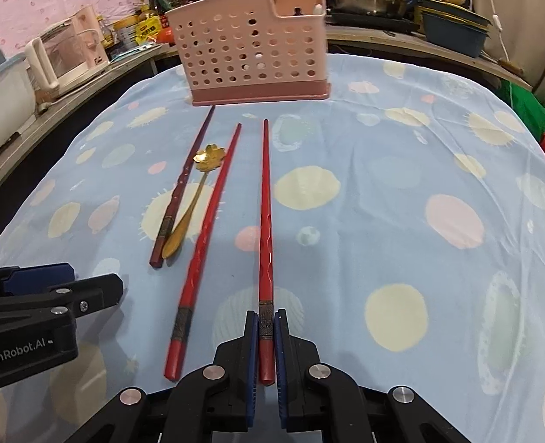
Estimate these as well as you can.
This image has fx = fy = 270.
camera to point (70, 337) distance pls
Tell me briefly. Point (70, 337) sits 7.1 centimetres from the camera.
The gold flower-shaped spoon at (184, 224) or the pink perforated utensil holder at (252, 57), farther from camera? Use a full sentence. Between the pink perforated utensil holder at (252, 57) and the gold flower-shaped spoon at (184, 224), the one that lies farther from the camera is the pink perforated utensil holder.
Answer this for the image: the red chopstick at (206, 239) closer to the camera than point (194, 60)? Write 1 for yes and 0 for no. 1
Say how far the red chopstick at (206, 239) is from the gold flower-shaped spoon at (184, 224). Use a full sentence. The Euclidean distance from the red chopstick at (206, 239) to the gold flower-shaped spoon at (184, 224) measures 2.4 centimetres.
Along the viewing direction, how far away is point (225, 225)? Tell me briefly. From the lens, point (225, 225) is about 17.7 centimetres away.
